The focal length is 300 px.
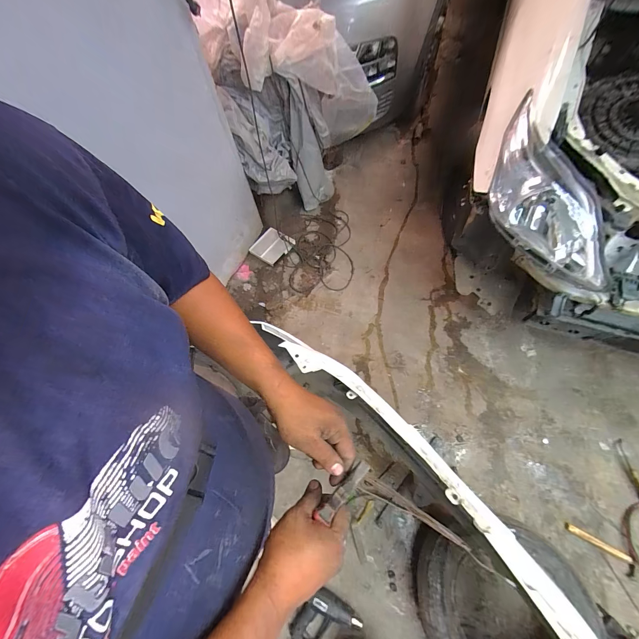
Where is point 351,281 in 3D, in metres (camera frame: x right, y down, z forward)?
(0.178, -0.210, 1.646)

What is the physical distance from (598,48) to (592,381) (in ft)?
4.54

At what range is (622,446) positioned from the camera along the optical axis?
4.112ft

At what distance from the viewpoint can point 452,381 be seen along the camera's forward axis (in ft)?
4.64

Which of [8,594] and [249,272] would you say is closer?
[8,594]

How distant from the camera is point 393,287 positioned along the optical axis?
1.63m

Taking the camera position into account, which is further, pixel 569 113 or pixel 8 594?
pixel 569 113

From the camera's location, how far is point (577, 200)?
939 mm

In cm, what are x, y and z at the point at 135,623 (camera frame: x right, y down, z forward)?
(-14.6, 24.2, 23.5)

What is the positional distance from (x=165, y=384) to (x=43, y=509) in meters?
0.10

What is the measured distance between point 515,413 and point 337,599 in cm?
104.4

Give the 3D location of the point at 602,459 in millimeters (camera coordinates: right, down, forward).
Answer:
(1182, 584, 1239)

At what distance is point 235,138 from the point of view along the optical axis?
53.08 inches

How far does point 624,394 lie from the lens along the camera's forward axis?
4.377ft

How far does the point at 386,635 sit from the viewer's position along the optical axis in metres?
1.03

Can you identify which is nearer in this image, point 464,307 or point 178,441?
point 178,441

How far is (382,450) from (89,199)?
1332mm

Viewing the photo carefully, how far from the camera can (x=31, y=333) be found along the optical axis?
169mm

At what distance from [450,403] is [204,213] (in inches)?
62.55

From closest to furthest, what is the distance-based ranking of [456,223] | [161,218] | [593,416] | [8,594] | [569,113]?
[8,594]
[161,218]
[569,113]
[593,416]
[456,223]

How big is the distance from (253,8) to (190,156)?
623 millimetres

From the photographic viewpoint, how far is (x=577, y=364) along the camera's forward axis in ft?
4.59

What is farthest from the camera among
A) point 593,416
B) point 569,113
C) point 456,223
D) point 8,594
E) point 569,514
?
point 456,223
